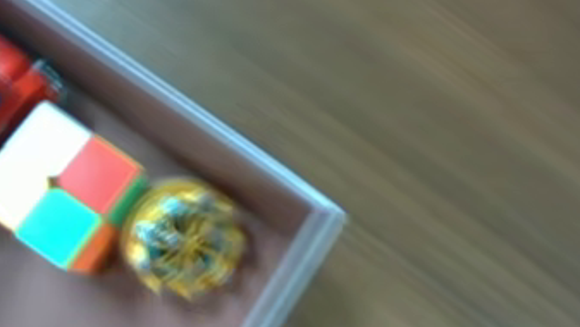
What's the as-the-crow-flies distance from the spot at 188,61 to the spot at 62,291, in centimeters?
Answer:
13.3 centimetres
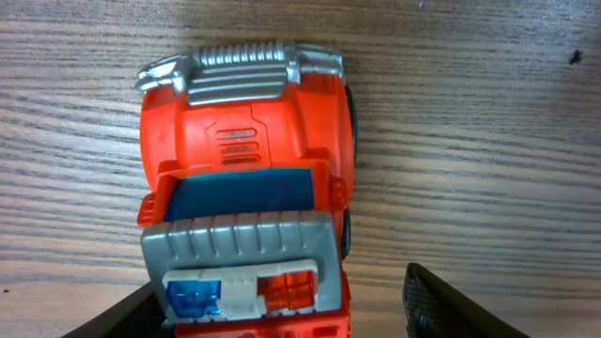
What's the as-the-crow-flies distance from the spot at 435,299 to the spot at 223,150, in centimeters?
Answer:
6.1 centimetres
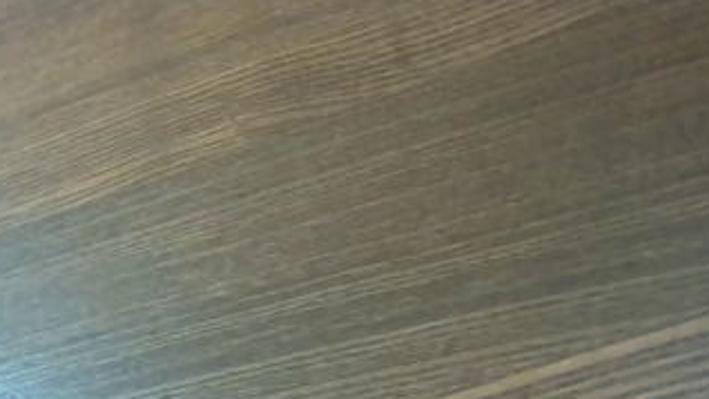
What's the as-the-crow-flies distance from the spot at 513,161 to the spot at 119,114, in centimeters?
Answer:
16.7 centimetres
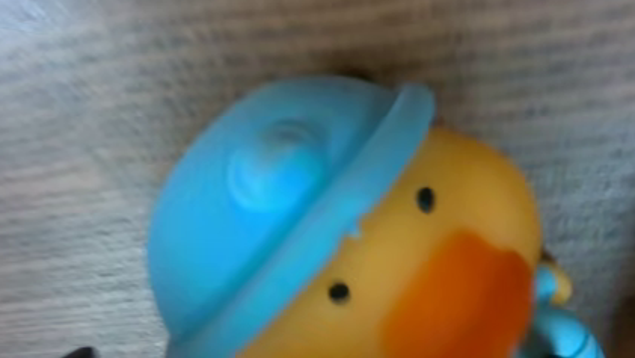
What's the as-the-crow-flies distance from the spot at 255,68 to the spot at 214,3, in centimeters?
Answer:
1.3 centimetres
